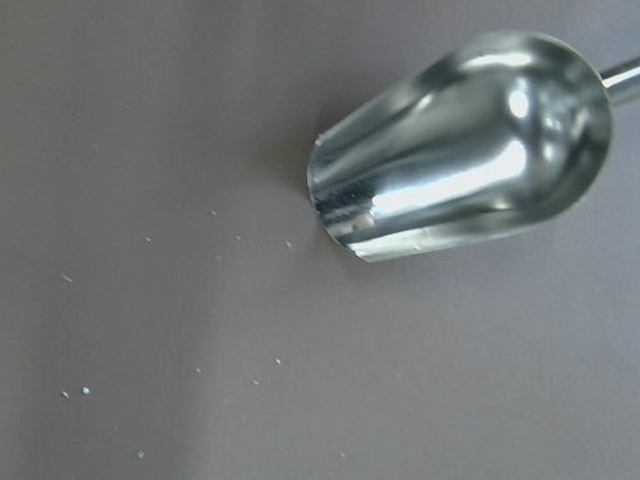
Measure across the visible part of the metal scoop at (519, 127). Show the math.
Actual size ≈ 9.5 cm
Edge pixels: (471, 42), (565, 209)
Size in pixels = √((565 − 471)² + (209 − 42)²) = 192 px
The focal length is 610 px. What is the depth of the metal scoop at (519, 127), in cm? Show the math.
Depth = focal length × actual size / size in pixels = 610 × 9.5 / 192 = 30.2 cm
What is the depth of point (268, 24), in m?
0.33
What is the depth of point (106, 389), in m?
0.33
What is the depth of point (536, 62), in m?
0.30
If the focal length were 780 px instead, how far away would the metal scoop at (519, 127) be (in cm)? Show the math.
Depth = focal length × actual size / size in pixels = 780 × 9.5 / 192 = 38.6 cm
